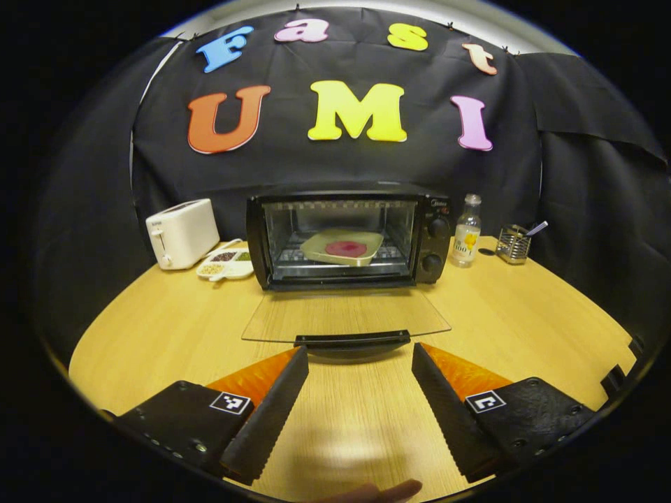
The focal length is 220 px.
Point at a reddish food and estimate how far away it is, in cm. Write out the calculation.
Location: (347, 249)
Edge pixels: (326, 246), (365, 250)
Size in the image = √((365 - 326)² + (250 - 246)²) = 39 px
Physical size ≈ 7.6 cm
Depth = focal length · physical size / size in the image = 220 · 7.6 / 39 = 42.9 cm
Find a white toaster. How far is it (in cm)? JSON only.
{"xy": [182, 229], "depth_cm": 39.2}
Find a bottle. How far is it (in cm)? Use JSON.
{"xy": [467, 229], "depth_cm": 43.9}
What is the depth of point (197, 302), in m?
0.334
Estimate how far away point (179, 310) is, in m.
0.303
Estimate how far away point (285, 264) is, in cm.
38.8
